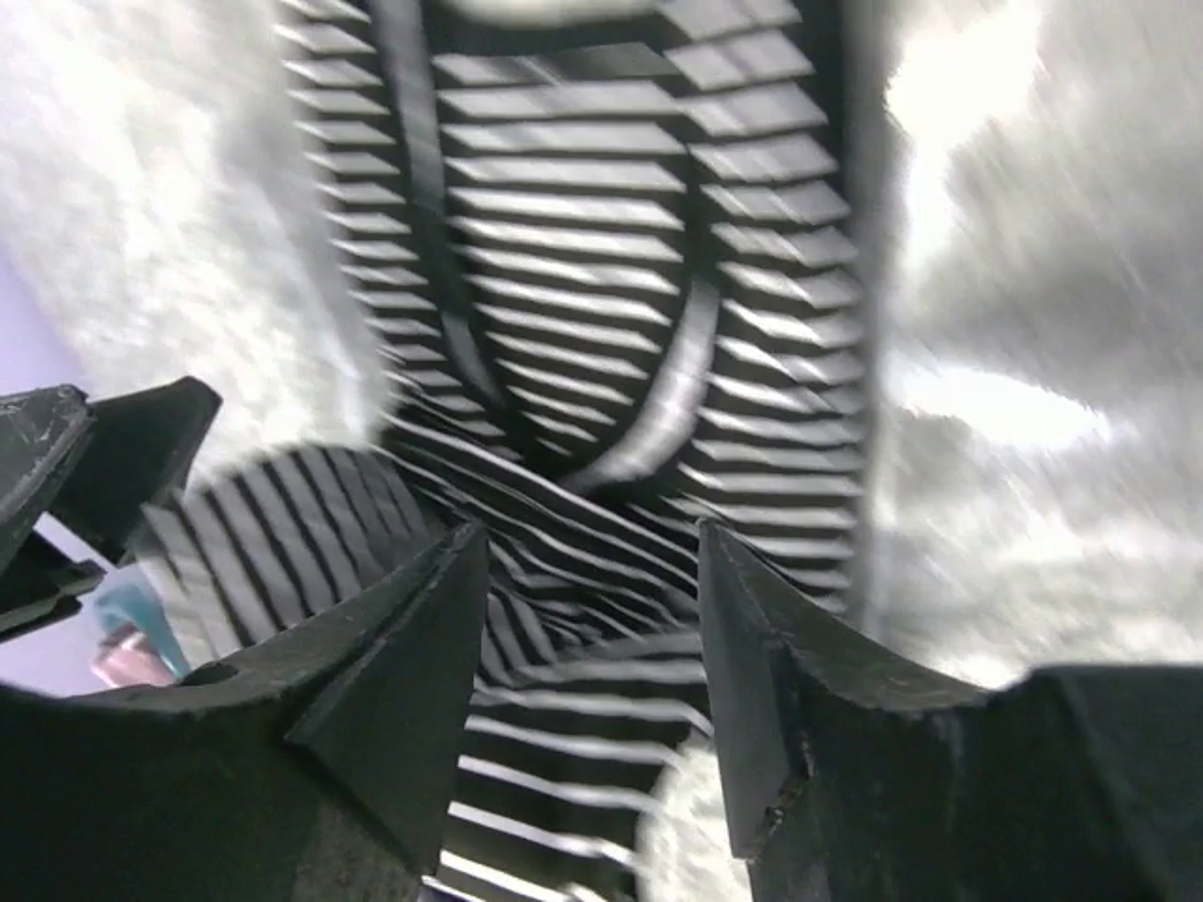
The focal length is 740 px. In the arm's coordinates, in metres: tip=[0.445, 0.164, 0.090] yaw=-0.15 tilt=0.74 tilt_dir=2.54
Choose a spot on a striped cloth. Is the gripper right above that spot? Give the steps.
Striped cloth: at (621, 226)
Spot straight below the gripper: (772, 402)
Error right in the image ≈ -0.049 m
Error up in the image ≈ 0.038 m
Image right, in the arm's axes = (cos(yaw), sin(yaw)) = (cos(-0.15), sin(-0.15)) = (0.989, -0.149)
Image up, in the arm's axes = (-sin(yaw), cos(yaw)) = (0.149, 0.989)
Move = error right · image right + error up · image up = -0.049 · (0.989, -0.149) + 0.038 · (0.149, 0.989) = (-0.043, 0.045) m
Target = tip + move = (0.445, 0.164) + (-0.043, 0.045) = (0.402, 0.209) m
Distance to move = √((-0.043)² + 0.045²) = 0.062 m
Lined up (within 0.02 m)? 0.062 ≥ 0.02, so no
